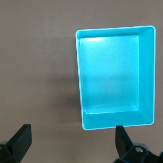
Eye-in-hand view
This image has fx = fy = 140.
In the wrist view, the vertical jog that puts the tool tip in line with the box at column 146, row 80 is 1 cm up.
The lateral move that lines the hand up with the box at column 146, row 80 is 23 cm to the right.
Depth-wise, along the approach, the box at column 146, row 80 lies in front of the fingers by 34 cm.
